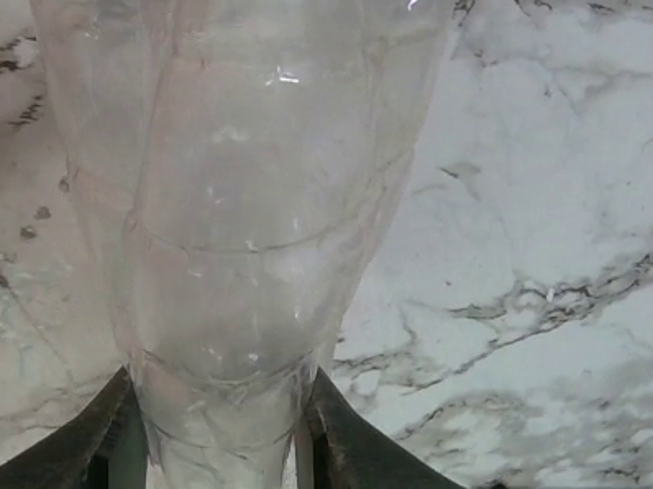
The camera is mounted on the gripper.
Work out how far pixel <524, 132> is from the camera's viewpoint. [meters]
0.222
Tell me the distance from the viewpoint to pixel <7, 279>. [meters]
0.183
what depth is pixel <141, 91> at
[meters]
0.179
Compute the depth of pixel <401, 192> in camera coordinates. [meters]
0.213
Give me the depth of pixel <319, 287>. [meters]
0.205
